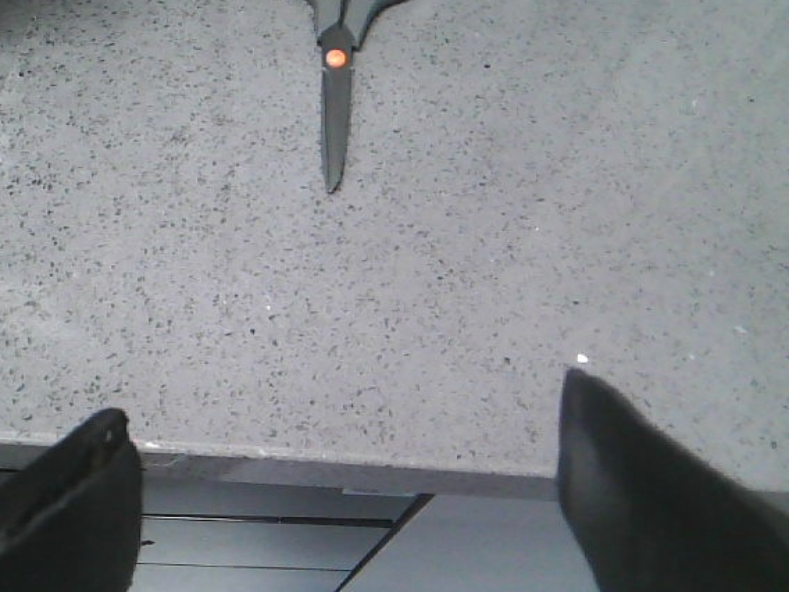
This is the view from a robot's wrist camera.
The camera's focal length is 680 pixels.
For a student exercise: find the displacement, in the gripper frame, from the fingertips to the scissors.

Left 0.2cm; up 7.5cm; forward 30.5cm

